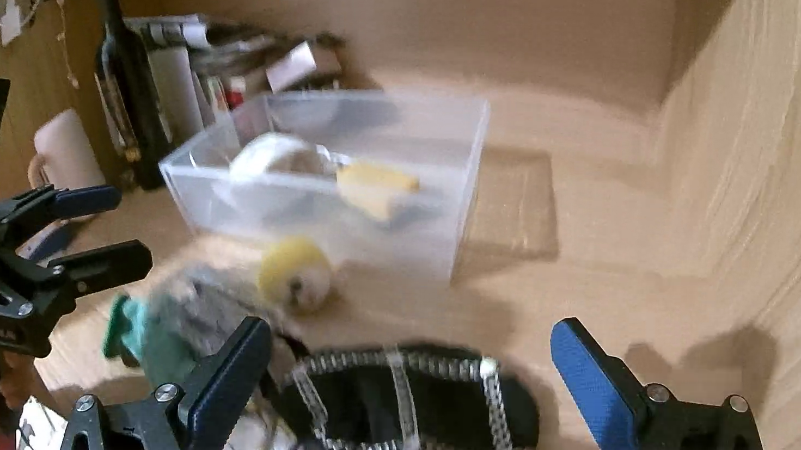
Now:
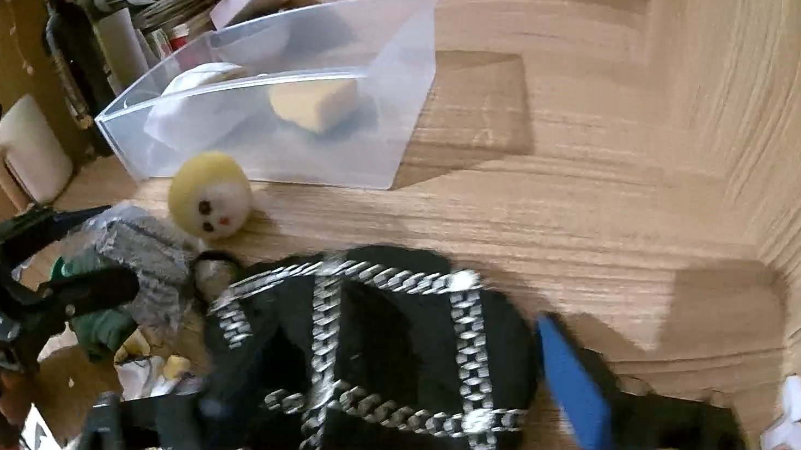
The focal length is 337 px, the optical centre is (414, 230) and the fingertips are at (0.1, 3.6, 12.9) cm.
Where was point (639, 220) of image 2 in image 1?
[637, 319]
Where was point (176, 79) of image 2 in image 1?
[249, 148]
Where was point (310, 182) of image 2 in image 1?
[376, 268]
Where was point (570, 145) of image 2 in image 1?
[588, 249]
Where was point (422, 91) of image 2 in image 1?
[470, 192]
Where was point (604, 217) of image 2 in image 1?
[611, 316]
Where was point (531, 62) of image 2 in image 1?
[557, 162]
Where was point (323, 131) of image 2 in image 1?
[387, 223]
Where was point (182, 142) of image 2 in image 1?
[248, 207]
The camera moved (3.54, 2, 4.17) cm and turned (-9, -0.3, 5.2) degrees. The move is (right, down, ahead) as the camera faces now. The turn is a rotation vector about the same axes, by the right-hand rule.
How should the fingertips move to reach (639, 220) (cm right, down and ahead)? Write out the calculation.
In image 1: (637, 319)
Lens distortion: too large to triangulate
Depth ≈ 14.4 cm
Right of the camera ≈ 11.5 cm
Down from the camera ≈ -0.5 cm
From the fingertips = (right, down, depth) - fingertips = (11.5, -0.5, 14.4) - (0.1, 3.6, 12.9) = (11.4, -4.1, 1.5) cm
Is that point where the fingertips would close? no
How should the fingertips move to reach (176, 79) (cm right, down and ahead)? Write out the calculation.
In image 1: (249, 148)
Lens distortion: too large to triangulate
Depth ≈ 18.2 cm
Right of the camera ≈ -17.4 cm
Down from the camera ≈ -11.0 cm
From the fingertips = (right, down, depth) - fingertips = (-17.4, -11.0, 18.2) - (0.1, 3.6, 12.9) = (-17.5, -14.6, 5.3) cm
Is that point where the fingertips would close? no
